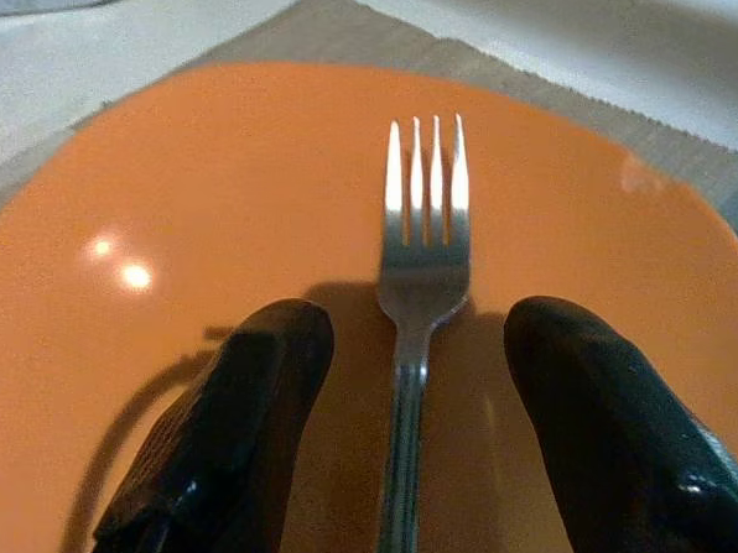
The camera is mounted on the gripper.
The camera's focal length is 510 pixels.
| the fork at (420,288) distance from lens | 12.5 cm |
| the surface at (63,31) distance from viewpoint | 30.0 cm |
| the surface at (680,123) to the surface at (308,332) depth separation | 6.9 cm |
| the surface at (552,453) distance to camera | 8.4 cm |
